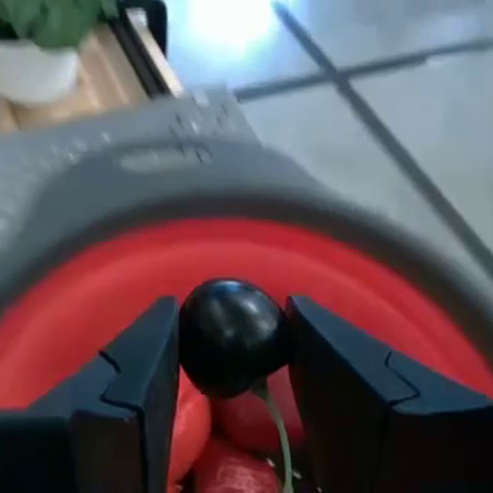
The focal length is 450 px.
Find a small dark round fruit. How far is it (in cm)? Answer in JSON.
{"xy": [236, 344], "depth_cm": 9.1}
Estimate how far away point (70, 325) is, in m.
0.16
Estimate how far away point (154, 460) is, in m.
0.07
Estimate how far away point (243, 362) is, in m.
0.09
